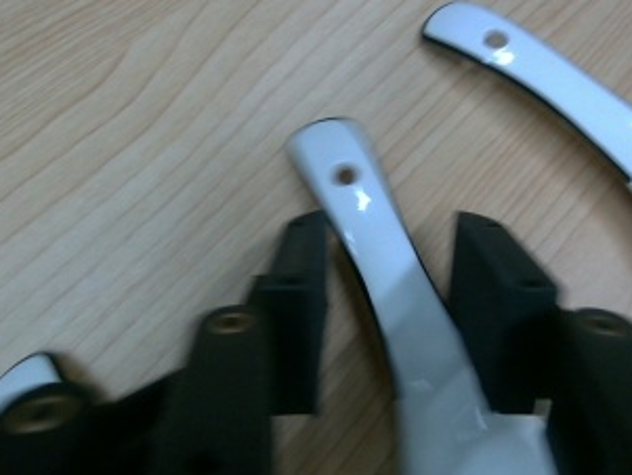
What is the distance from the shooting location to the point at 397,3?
130 millimetres

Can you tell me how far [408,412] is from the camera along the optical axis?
8.4 centimetres

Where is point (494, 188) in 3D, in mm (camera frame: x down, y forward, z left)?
(-13, 116, -47)

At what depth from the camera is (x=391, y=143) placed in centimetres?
11.9

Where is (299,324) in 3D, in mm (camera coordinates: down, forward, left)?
(14, 74, 3)

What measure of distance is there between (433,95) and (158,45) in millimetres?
76

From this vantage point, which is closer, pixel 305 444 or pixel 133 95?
pixel 305 444

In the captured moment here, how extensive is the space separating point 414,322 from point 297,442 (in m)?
0.04

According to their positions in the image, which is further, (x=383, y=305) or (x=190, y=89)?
(x=190, y=89)

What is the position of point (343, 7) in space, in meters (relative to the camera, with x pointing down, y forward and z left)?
(-0.066, 0.129, -0.008)

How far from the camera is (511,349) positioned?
0.237 ft

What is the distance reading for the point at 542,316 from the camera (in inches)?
2.77

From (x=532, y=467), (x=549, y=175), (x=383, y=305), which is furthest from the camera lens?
(x=549, y=175)

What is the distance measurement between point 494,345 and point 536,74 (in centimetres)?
7.5

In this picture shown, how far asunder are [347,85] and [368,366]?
74 mm

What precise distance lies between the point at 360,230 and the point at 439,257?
0.080 feet

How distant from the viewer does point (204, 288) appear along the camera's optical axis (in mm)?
110

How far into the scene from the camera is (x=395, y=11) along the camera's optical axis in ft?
0.42

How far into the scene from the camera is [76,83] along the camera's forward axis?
0.12 metres

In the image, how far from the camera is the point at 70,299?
0.11 m

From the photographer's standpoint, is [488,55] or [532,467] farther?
[488,55]

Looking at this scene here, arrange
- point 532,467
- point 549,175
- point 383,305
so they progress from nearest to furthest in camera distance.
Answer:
point 532,467, point 383,305, point 549,175

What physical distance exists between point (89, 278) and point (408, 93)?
0.307ft
